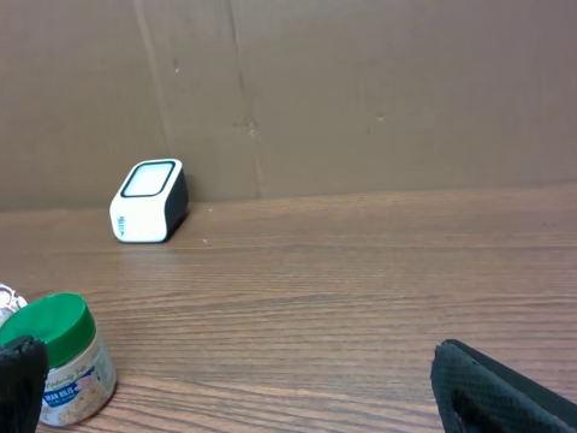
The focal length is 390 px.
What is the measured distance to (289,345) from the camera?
0.35 metres

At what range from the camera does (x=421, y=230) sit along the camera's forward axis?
1.652 ft

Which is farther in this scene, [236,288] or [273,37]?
[273,37]

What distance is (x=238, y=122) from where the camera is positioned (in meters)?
0.61

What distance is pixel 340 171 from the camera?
619 millimetres

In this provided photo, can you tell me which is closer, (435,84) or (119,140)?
(435,84)

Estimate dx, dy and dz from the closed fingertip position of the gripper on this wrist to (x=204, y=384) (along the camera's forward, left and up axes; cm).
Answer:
(22.4, 6.0, -10.5)

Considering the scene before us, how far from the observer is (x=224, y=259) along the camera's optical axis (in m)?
0.49

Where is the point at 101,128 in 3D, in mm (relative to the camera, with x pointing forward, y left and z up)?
(652, 328, 155)

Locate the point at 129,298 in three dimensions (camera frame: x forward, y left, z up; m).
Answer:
(0.435, 0.185, -0.096)

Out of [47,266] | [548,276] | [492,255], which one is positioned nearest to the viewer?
[548,276]

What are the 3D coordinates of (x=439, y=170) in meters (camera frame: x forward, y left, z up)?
(0.595, -0.219, 0.068)

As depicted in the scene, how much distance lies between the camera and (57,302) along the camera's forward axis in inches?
11.61

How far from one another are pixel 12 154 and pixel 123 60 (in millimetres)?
331

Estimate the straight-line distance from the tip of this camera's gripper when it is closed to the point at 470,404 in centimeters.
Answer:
4.9

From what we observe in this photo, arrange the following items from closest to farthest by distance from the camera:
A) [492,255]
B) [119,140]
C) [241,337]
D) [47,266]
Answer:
[241,337] → [492,255] → [47,266] → [119,140]

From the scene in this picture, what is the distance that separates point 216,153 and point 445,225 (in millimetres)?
358

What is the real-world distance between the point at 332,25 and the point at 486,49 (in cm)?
19.6

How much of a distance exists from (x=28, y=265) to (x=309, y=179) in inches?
17.53

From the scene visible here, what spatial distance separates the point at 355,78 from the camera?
55.5cm

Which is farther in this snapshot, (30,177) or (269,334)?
(30,177)

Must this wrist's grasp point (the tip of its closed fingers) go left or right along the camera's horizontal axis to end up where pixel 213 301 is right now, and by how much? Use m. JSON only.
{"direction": "left", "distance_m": 0.072}

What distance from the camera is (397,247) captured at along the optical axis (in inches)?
18.70

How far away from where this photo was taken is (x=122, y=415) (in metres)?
0.30

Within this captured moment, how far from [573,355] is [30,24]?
2.642 ft

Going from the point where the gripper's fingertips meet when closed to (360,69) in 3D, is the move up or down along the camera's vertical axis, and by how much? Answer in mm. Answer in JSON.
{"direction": "up", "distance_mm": 237}

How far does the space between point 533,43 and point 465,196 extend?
20.2 centimetres
